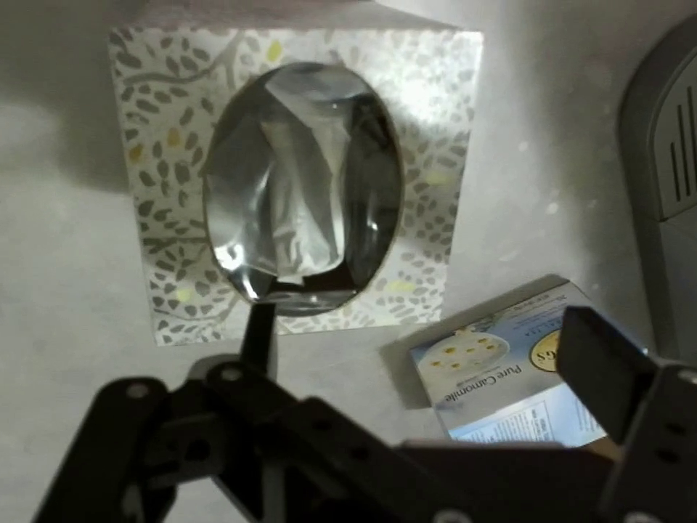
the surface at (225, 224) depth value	0.173 m
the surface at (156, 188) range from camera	0.162 m
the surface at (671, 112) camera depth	0.303 m
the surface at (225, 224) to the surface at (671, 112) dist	0.263 m
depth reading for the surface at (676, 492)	0.077 m
